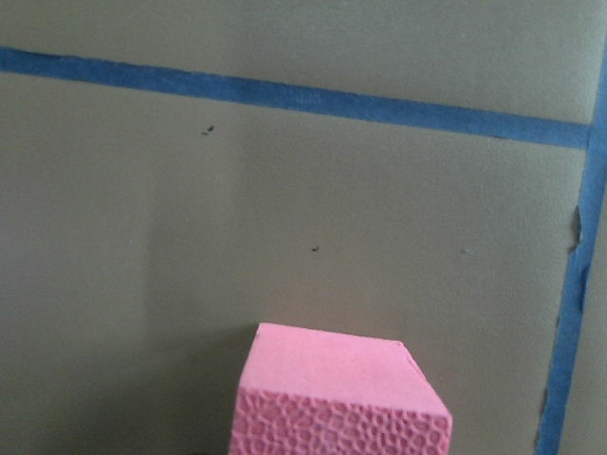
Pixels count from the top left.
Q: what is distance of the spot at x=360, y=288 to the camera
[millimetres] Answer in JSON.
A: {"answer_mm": 182}
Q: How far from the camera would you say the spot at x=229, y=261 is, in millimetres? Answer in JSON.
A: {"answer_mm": 181}
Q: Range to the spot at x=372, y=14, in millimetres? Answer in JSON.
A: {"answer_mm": 175}
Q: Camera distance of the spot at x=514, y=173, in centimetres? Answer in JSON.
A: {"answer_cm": 17.9}
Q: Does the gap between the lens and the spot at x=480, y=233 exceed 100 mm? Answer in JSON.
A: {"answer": true}
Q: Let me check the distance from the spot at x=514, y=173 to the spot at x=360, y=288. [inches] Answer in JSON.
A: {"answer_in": 3.1}
